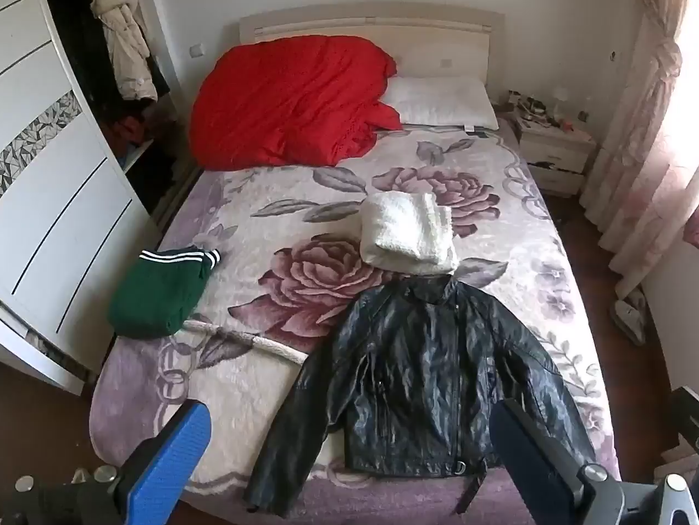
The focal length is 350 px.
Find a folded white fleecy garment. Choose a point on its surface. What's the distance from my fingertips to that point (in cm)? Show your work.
Where the fingertips would meet: pixel (346, 386), depth ≈ 13.1 cm
Folded white fleecy garment: pixel (410, 234), depth ≈ 87.2 cm
Ahead = object depth − fingertip depth = 87.2 − 13.1 = 74.1 cm
Right of the fingertips ≈ 16.3 cm
Down from the fingertips ≈ -19.4 cm
Distance = √(ahead² + right² + down²) = √(74.1² + 16.3² + (-19.4)²) = 78.3 cm
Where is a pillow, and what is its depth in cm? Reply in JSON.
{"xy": [440, 102], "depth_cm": 135.0}
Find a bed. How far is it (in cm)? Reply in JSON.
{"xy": [259, 220], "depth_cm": 107.4}
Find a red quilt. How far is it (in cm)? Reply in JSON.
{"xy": [286, 99], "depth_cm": 117.5}
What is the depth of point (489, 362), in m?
0.721
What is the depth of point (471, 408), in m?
0.674
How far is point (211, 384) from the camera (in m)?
0.780
